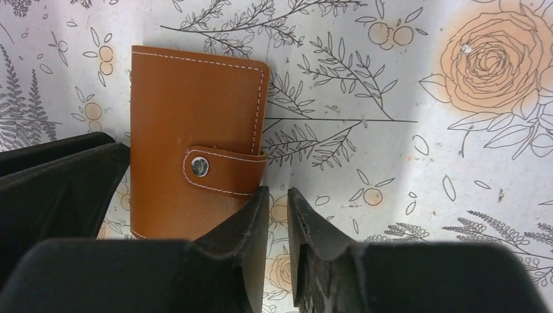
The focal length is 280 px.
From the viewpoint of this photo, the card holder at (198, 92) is 13.3 cm away.
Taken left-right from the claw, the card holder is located 3.7 cm left.
